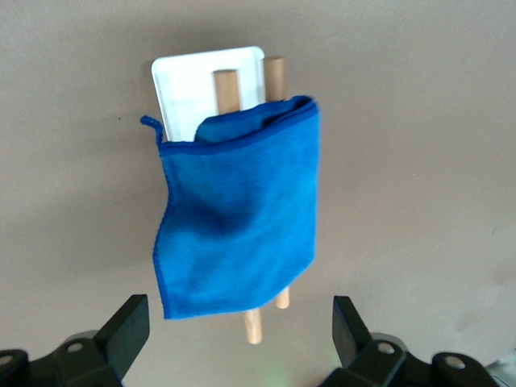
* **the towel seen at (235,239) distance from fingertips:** 0.054 m
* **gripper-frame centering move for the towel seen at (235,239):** 0.006 m left / 0.030 m up
